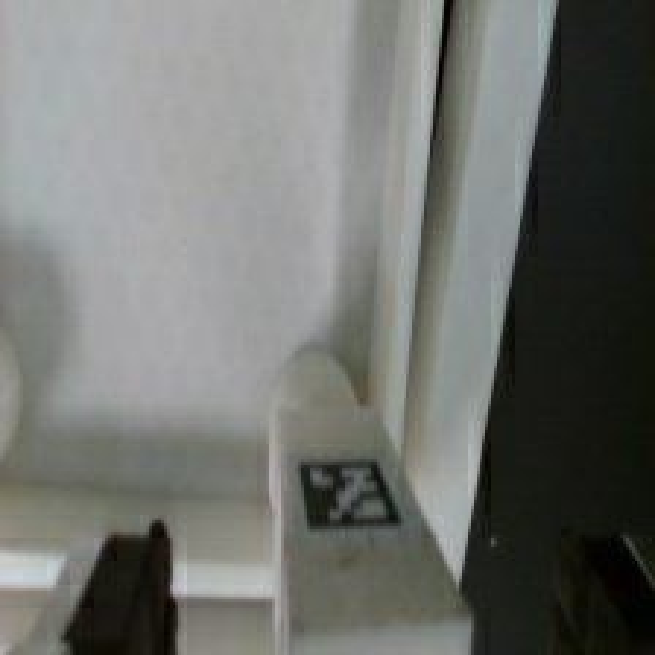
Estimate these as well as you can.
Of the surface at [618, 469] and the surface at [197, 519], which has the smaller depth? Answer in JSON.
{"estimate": "surface at [197, 519]"}
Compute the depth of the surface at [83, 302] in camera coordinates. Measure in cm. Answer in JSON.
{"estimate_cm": 15.9}
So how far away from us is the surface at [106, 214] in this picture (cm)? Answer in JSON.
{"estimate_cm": 15.6}
